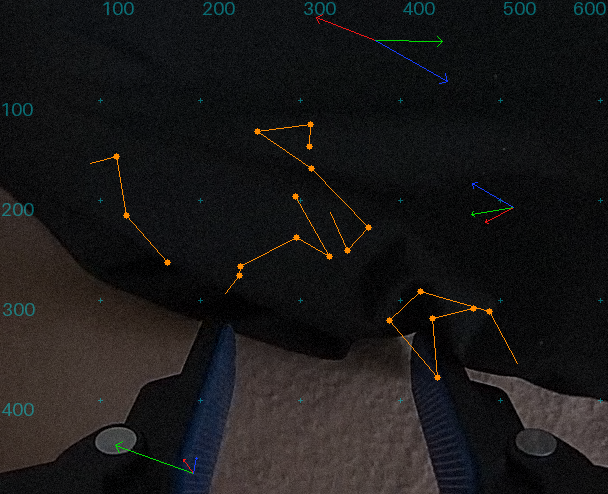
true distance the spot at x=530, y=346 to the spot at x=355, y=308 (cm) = 4
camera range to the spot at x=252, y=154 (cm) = 17
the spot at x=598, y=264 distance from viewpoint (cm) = 13
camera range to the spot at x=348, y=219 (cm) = 15
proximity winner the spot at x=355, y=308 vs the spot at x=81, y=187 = spot at x=355, y=308
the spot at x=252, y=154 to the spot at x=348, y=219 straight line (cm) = 4
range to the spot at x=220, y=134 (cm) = 17
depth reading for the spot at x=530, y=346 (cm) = 13
